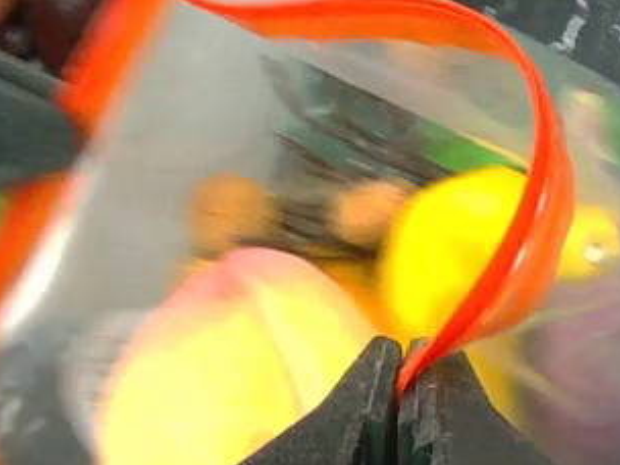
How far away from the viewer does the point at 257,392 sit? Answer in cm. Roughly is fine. 18 cm
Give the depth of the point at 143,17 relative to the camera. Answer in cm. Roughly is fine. 19 cm
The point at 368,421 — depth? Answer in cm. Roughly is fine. 11 cm
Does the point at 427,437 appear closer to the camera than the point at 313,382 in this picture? yes
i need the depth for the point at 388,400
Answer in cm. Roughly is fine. 12 cm
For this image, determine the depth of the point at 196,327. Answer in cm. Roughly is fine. 19 cm
